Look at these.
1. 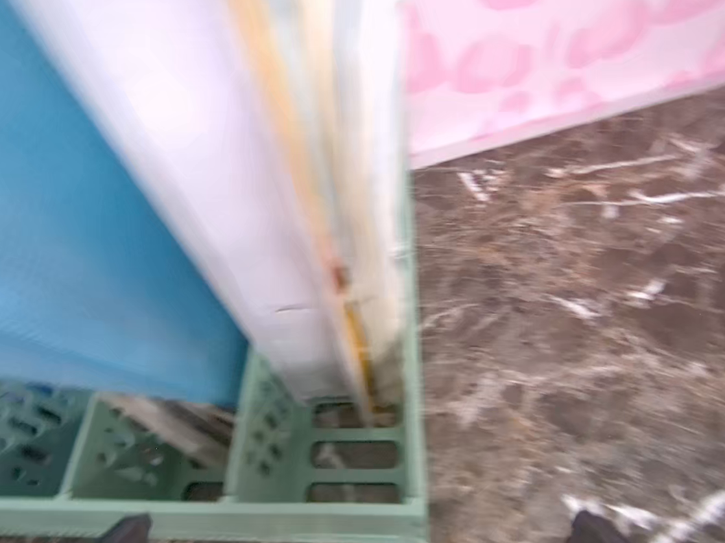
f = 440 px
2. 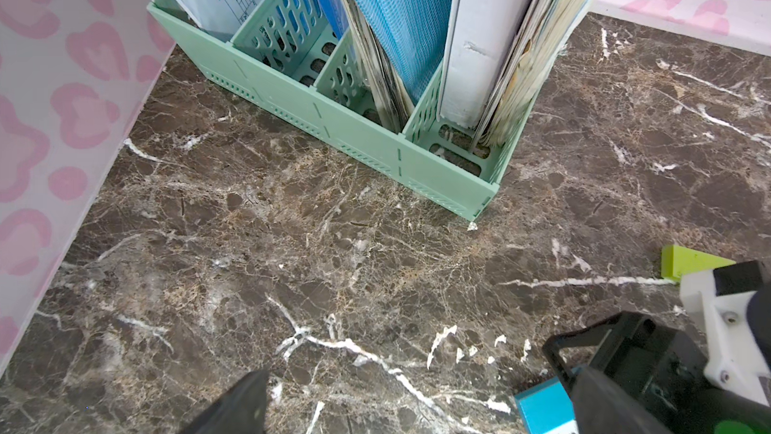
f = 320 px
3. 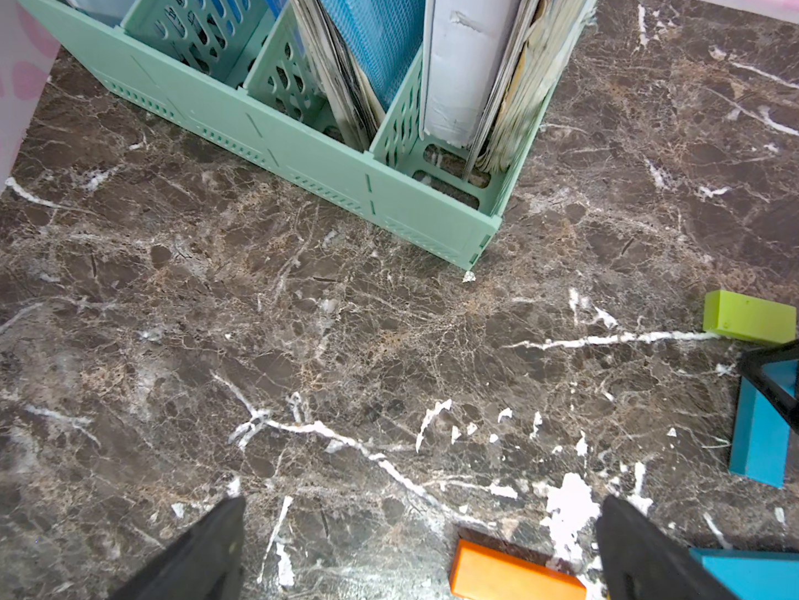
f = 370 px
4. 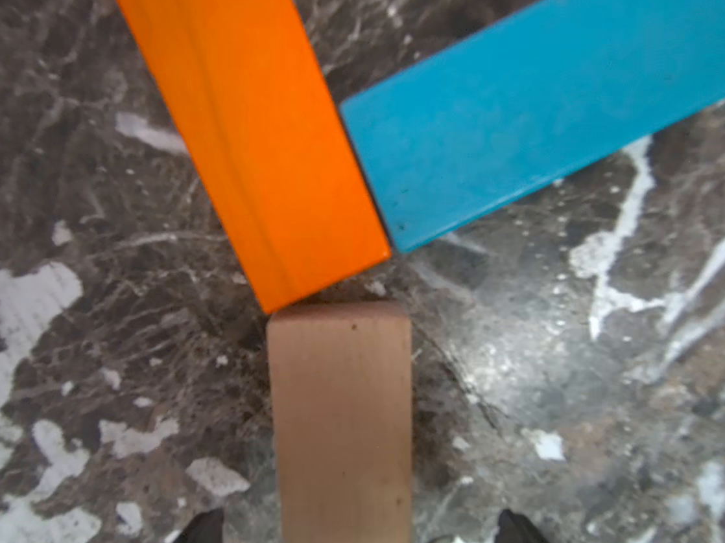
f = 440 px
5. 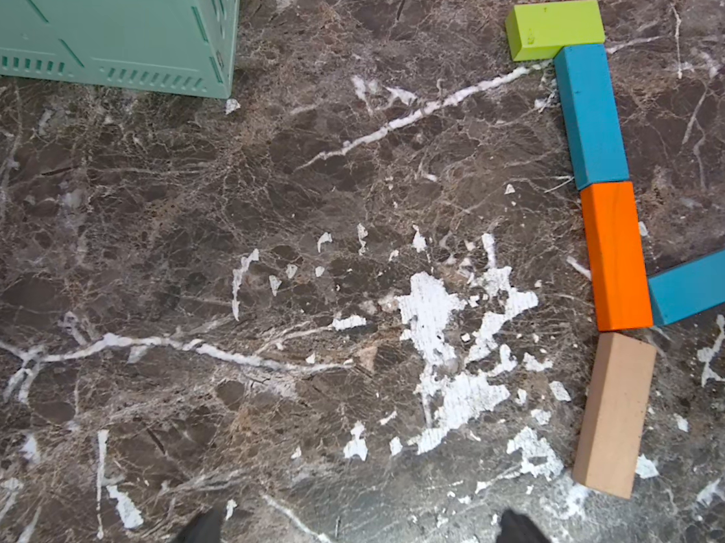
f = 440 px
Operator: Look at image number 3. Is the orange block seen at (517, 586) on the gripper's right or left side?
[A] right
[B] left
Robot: [A] right
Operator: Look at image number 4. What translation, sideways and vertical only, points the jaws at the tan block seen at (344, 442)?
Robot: 0.1 inches left / 0.8 inches up
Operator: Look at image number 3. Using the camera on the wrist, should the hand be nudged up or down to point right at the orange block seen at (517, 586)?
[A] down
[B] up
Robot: [A] down
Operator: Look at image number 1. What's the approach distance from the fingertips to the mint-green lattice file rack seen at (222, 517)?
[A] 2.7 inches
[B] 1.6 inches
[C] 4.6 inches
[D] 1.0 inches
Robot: [A] 2.7 inches
